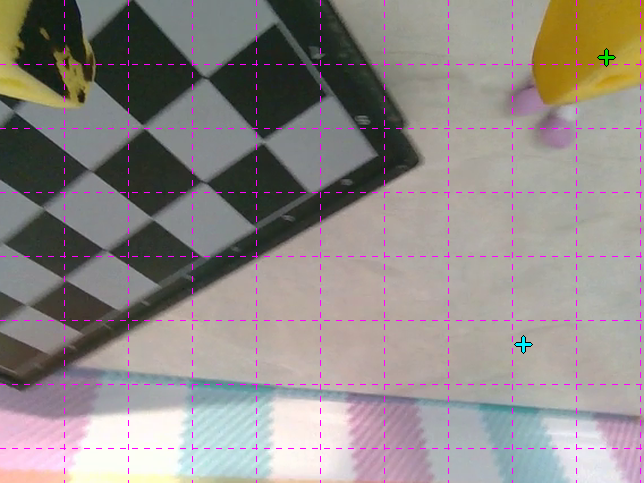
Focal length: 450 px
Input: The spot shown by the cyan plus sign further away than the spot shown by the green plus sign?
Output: Yes.
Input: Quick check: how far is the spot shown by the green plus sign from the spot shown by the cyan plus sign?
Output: 41.6 cm.
